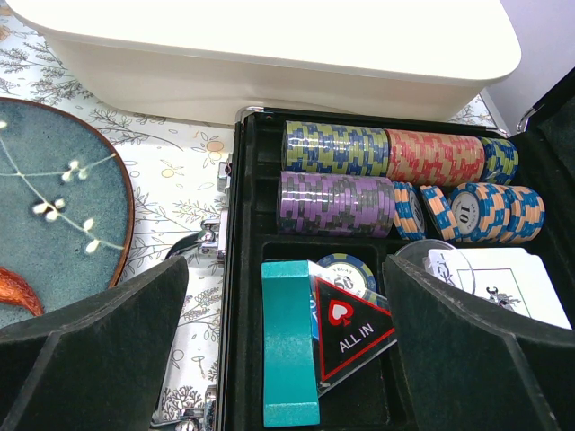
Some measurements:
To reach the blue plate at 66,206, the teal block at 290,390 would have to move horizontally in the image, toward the left.
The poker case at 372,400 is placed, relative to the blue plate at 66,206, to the right in this shot.
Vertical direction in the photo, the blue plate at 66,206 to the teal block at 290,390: down.
